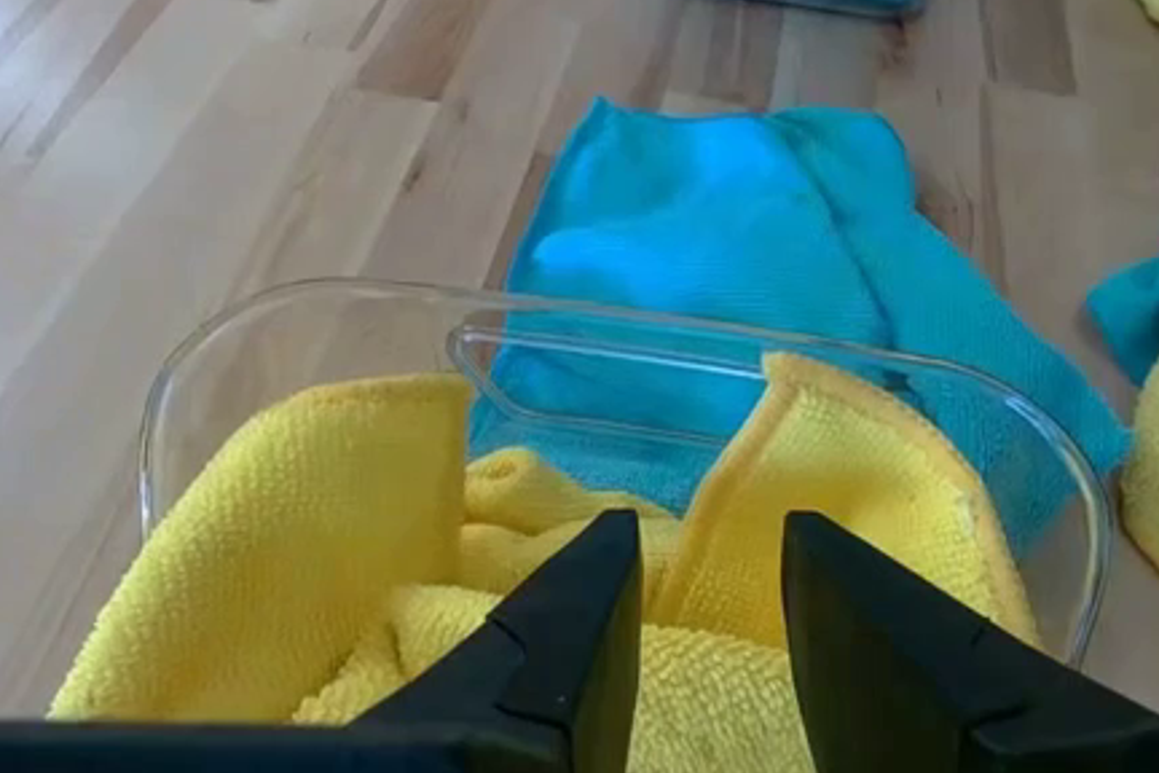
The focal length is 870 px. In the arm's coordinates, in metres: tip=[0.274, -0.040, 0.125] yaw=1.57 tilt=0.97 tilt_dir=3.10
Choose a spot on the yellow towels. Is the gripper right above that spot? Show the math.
Yellow towels: pixel (315, 559)
Going straight down, the gripper lands at: (694, 653)
Error right in the image ≈ -0.066 m
Error up in the image ≈ 0.019 m
Image right, in the arm's axes = (cos(yaw), sin(yaw)) = (cos(1.57), sin(1.57)) = (0.001, 1.000)
Image up, in the arm's axes = (-sin(yaw), cos(yaw)) = (-1.000, 0.001)
Move = error right * image right + error up * image up = -0.066 * (0.001, 1.000) + 0.019 * (-1.000, 0.001) = (-0.019, -0.066) m
Target = tip + move = (0.274, -0.040) + (-0.019, -0.066) = (0.255, -0.106) m
Distance to move = sqrt((-0.019)^2 + (-0.066)^2) = 0.069 m
Lined up (within 0.02 m)? 0.069 >= 0.02, so no
